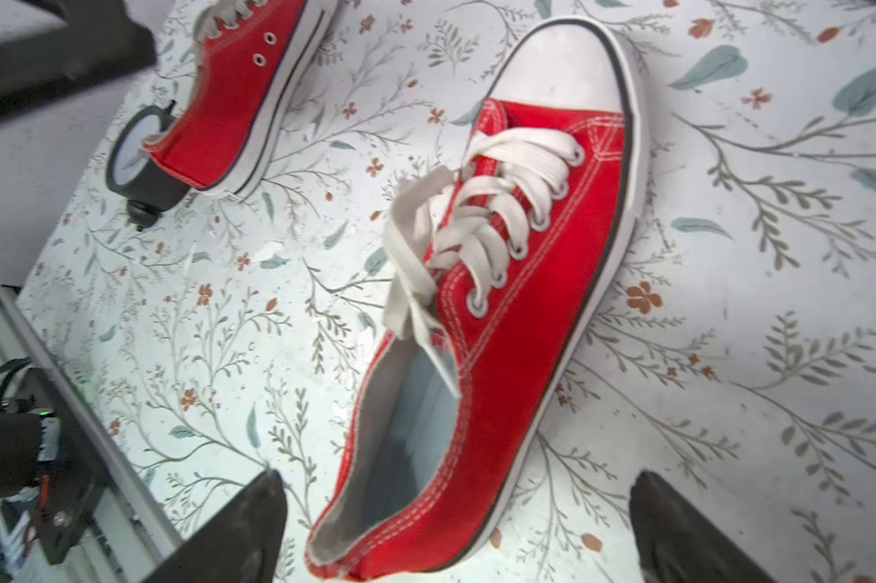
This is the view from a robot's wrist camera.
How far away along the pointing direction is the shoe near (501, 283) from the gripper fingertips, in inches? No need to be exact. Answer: About 3 in, forward only.
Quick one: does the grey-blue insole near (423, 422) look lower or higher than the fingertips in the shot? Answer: In the shot, the grey-blue insole near (423, 422) appears higher than the fingertips.
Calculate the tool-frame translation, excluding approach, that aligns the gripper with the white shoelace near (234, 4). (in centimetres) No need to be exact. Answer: The alignment correction needed for the white shoelace near (234, 4) in the gripper's frame is 18 cm left and 13 cm up.
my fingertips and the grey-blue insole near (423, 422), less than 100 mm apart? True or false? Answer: true
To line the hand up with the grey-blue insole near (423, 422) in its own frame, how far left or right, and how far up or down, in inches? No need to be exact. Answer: It's 1 in left and 1 in down in the gripper's frame.
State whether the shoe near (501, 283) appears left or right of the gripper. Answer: Right!
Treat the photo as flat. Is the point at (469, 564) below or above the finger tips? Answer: The point at (469, 564) appears below the finger tips in the photo.
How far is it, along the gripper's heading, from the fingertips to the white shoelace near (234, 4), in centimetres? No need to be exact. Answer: Around 30 cm forward.
